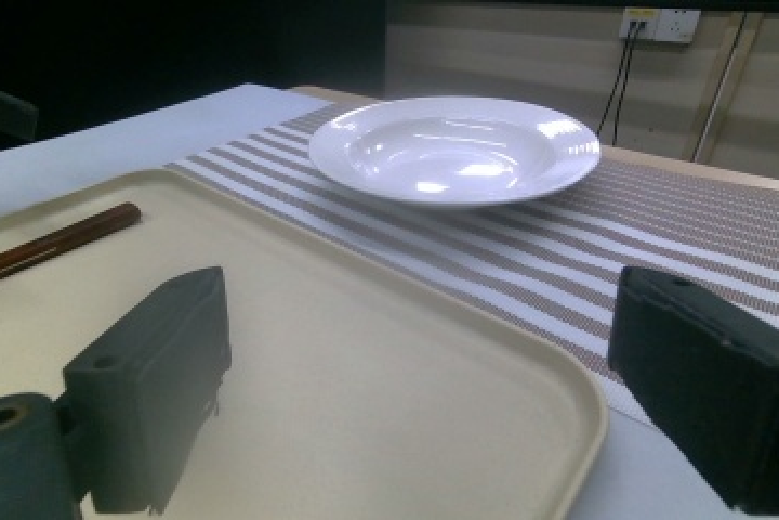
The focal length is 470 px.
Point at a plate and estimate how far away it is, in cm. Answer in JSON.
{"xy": [449, 152], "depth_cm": 39.3}
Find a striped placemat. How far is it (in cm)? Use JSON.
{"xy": [531, 256], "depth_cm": 27.9}
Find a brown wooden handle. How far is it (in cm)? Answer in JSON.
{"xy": [74, 235], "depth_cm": 30.2}
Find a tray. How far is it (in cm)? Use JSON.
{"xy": [405, 412], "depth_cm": 18.8}
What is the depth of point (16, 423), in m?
0.06
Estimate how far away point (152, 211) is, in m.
0.34
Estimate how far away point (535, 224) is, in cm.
31.0
